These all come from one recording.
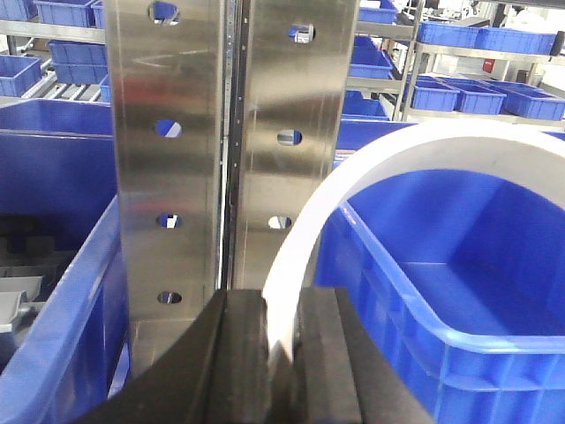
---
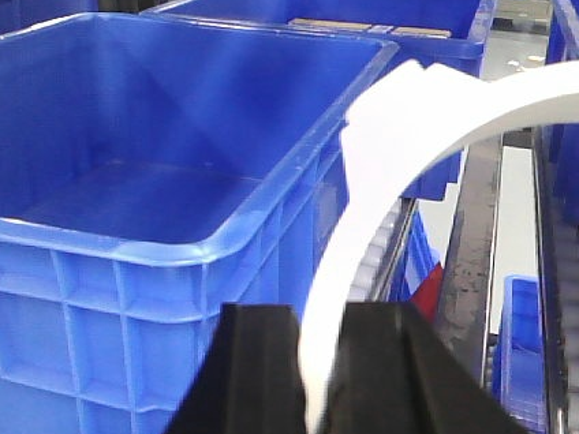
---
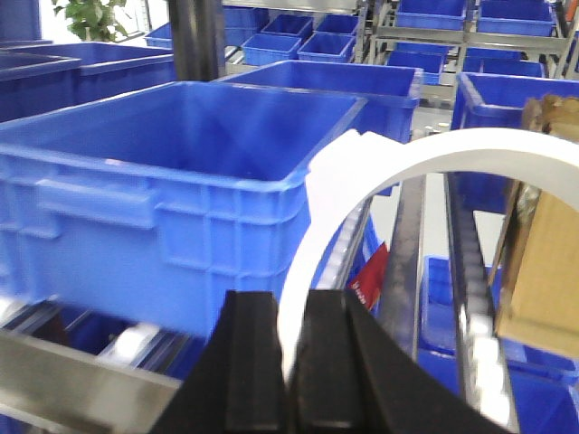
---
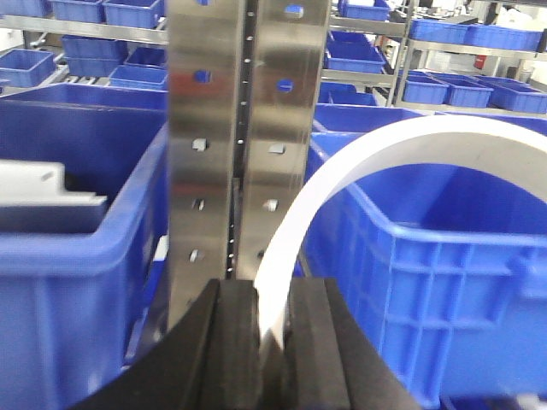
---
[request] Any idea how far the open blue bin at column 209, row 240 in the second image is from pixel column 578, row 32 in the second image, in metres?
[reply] It comes to 0.536 m.
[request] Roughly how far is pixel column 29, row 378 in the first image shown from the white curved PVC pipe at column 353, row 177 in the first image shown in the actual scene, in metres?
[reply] roughly 0.155 m
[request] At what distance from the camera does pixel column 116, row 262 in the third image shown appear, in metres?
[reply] Depth: 0.398 m.
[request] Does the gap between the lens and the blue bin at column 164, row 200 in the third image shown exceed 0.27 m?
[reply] yes
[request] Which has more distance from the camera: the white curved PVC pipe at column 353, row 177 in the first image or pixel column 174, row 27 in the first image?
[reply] It's pixel column 174, row 27 in the first image.
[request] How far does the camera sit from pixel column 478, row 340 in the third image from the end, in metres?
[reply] It's 0.455 m away.
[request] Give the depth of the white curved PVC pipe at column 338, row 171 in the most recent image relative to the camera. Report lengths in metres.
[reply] About 0.141 m.
